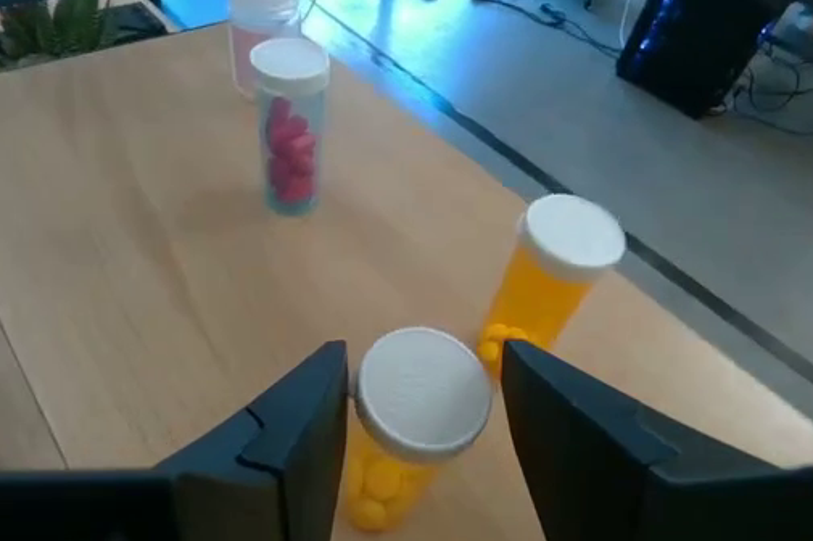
To place a caption next to the white bottle at (261, 5) inside the gap between the white bottle at (261, 5) and the gripper, should it sit to the right or left of the white bottle at (261, 5)? right
Hauling the white bottle at (261, 5) over to the yellow-tinted white-capped medicine bottle at (412, 424), which side of the white bottle at (261, 5) is the leading side, left or right? right
If you rotated this photo by 180 degrees, would the orange-tinted white-capped bottle at (551, 287) be the higher of the two, compared with the white bottle at (261, 5)? yes
If the photo were rotated 180 degrees, would the orange-tinted white-capped bottle at (551, 287) be to the right or left of the yellow-tinted white-capped medicine bottle at (412, 424)? left
Should the photographer's focus distance for the yellow-tinted white-capped medicine bottle at (412, 424) be set farther or nearer compared with that for the white bottle at (261, 5)? nearer
Which statement about distance from the camera is false: the orange-tinted white-capped bottle at (551, 287) is nearer or the white bottle at (261, 5) is nearer? the white bottle is nearer
